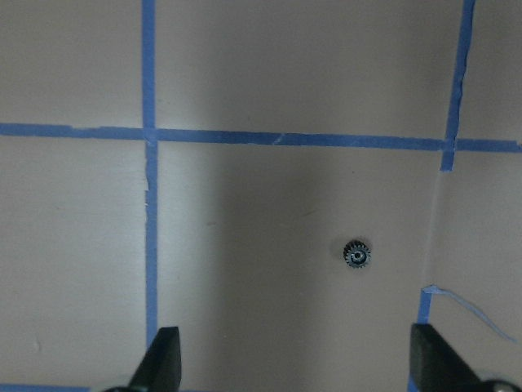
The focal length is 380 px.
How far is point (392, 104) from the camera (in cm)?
29.6
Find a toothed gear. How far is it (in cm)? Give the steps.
Position in the image: (357, 255)
Edge pixels: (346, 244), (366, 264)
Size in pixels = sqrt((366 - 346)^2 + (264 - 244)^2) = 28 px
Actual size ≈ 2.4 cm
Distance from the camera = focal length * actual size / size in pixels = 380 * 2.4 / 28 = 32.6 cm
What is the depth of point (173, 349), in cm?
13.4
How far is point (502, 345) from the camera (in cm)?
33.7
